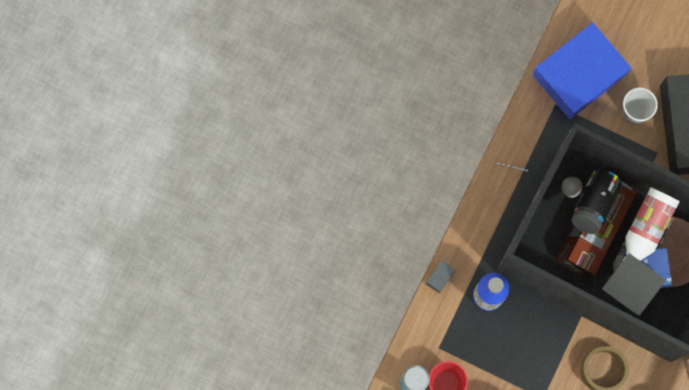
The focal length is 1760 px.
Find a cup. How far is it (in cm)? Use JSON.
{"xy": [639, 106], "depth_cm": 368.9}
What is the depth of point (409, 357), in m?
3.597
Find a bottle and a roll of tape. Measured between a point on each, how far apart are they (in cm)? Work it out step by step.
Bottle: pixel (650, 223), depth: about 345.2 cm
Roll of tape: pixel (613, 353), depth: about 357.1 cm
Difference across the image: about 27.0 cm
Depth difference = 357.1 - 345.2 = 11.9 cm
Straight-line distance = sqrt(difference across the image^2 + depth difference^2) = sqrt(27.0^2 + 11.9^2) = 29.5 cm
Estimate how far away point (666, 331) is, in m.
3.606
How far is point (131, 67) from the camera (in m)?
4.548
